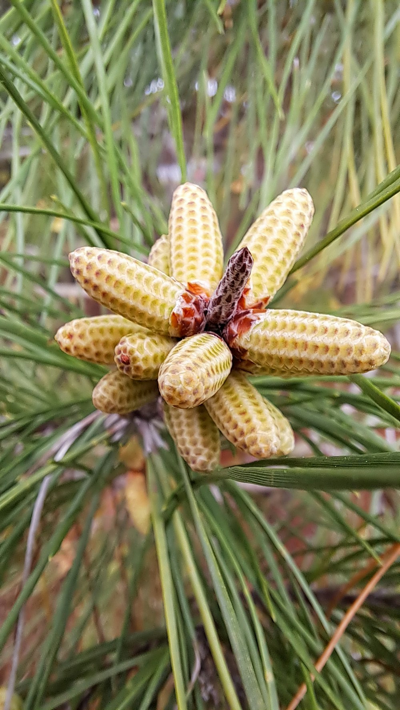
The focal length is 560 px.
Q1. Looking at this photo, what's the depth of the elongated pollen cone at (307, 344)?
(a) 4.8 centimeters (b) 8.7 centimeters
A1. b

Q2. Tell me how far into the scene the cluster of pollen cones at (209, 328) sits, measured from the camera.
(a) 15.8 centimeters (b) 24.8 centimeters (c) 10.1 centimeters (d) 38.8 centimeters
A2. c

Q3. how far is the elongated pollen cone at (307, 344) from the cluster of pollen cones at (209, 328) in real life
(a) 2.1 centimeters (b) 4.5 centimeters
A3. a

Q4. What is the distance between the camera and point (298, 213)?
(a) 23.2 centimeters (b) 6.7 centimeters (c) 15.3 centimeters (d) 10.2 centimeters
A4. d

